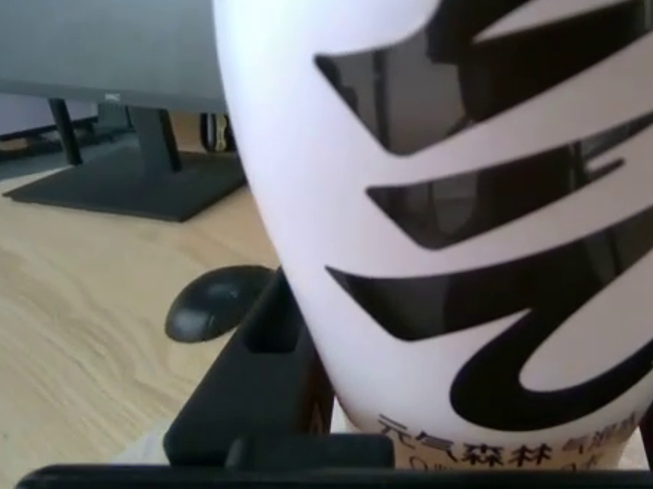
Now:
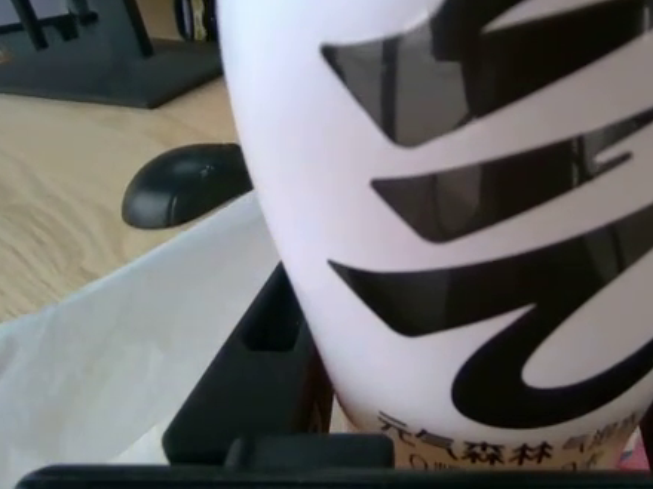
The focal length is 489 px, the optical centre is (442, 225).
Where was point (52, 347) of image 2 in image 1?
[118, 452]
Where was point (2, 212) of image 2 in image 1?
[62, 325]
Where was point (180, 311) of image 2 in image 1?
hidden
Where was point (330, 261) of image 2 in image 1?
on the gripper
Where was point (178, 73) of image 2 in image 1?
[205, 187]
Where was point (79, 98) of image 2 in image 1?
[118, 211]
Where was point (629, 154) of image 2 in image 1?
on the gripper
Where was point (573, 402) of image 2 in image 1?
on the gripper
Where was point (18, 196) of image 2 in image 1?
[74, 309]
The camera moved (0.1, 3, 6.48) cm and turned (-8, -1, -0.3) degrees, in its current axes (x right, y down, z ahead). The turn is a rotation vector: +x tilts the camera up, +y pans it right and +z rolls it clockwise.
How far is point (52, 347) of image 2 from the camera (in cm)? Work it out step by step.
Same point in image 1: (118, 452)
Lens distortion: small
With the camera's turn undone = (118, 452) rotated by (8, 1, 0.3) degrees = (145, 370)
Disparity in x = 145 - 52 = 93 px
Pixels from centre = 145 - 442 = -297 px
Depth = (focal length * move right - pixels from centre * move ahead) / disparity = (489 * 0.1 - (-297) * 6.48) / 93 = (48.9 - (-1924.56)) / 93 = 1973.46 / 93 = 21.2 cm
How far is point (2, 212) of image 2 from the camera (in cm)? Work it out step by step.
Same point in image 1: (62, 325)
Lens distortion: small
With the camera's turn undone = (62, 325) rotated by (8, 1, 0.3) degrees = (82, 253)
Disparity in x = 82 - 2 = 80 px
Pixels from centre = 82 - 442 = -360 px
Depth = (focal length * move right - pixels from centre * move ahead) / disparity = (489 * 0.1 - (-360) * 6.48) / 80 = (48.9 - (-2332.8)) / 80 = 2381.7 / 80 = 29.8 cm
